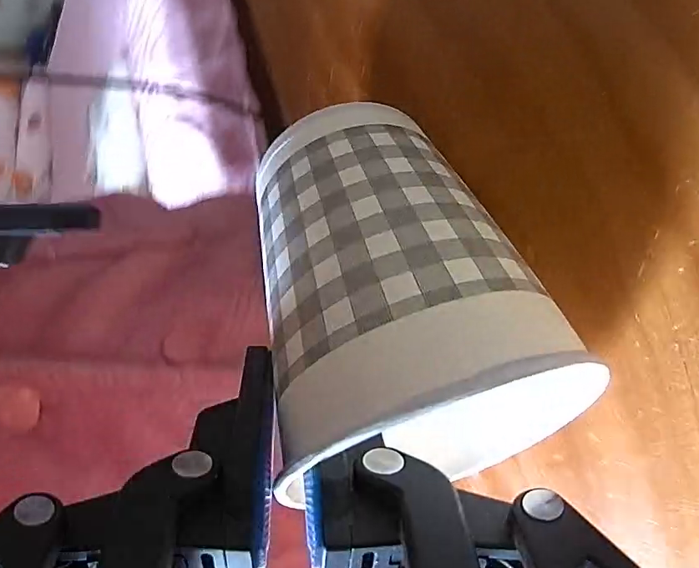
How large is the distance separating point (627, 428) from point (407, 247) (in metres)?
0.08

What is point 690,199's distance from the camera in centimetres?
10.1

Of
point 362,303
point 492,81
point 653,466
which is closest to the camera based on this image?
point 362,303

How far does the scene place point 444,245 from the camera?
0.312 feet

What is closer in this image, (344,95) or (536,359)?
(536,359)

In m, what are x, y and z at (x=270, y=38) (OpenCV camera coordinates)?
(-0.036, -0.117, 0.224)

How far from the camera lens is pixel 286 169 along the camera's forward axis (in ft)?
0.40

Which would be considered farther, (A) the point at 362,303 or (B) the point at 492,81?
(B) the point at 492,81

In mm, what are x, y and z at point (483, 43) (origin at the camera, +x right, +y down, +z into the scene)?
(42, -70, 138)

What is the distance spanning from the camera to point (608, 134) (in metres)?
0.12

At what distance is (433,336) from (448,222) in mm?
28

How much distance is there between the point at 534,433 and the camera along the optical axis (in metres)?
0.12

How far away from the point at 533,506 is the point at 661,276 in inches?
2.75

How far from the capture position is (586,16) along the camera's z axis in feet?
0.36

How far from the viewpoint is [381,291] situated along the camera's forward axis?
0.09 metres

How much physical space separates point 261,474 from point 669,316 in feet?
0.32

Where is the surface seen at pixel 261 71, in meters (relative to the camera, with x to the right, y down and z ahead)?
(-0.042, -0.104, 0.234)

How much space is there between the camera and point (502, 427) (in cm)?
12.3

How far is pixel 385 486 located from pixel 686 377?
0.08 metres

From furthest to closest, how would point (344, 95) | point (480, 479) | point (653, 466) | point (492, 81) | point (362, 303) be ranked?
point (344, 95) > point (480, 479) > point (492, 81) > point (653, 466) > point (362, 303)

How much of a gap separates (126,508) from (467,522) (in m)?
0.05

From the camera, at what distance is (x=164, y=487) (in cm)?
7.0
